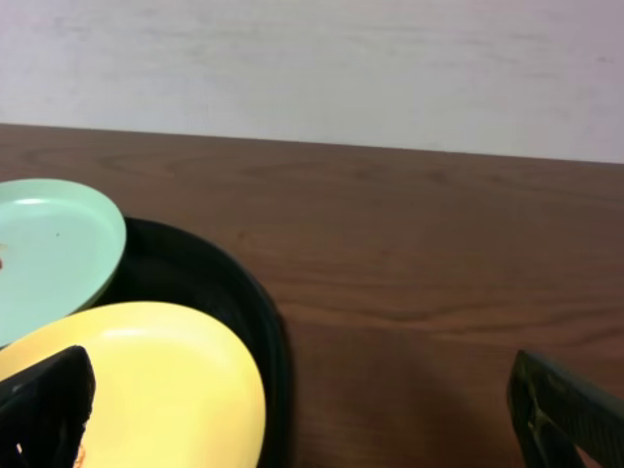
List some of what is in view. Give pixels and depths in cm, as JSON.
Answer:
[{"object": "back blue plate", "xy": [1, 261], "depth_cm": 32.7}, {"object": "yellow plate", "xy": [157, 378], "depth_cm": 27.0}]

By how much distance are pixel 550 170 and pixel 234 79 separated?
1.436ft

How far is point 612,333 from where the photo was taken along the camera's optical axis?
1.094 ft

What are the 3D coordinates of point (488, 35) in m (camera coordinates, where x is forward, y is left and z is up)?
(0.511, -0.211, 0.238)

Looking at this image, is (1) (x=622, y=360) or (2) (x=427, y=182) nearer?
(1) (x=622, y=360)

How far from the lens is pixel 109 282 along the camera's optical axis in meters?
0.313

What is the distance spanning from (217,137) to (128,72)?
145 millimetres

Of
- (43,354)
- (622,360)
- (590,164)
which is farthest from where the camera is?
(590,164)

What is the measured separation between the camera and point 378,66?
1.763 feet

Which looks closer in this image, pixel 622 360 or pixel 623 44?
pixel 622 360

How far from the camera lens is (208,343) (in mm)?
285

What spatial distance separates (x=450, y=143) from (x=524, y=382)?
0.538 meters

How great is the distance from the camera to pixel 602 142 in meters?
0.571

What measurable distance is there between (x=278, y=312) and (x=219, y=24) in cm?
38.4

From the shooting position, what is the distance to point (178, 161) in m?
0.539

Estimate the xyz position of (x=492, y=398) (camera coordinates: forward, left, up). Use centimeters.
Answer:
(27.9, -11.7, -10.7)

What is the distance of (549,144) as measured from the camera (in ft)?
1.898

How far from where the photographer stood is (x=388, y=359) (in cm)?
29.9
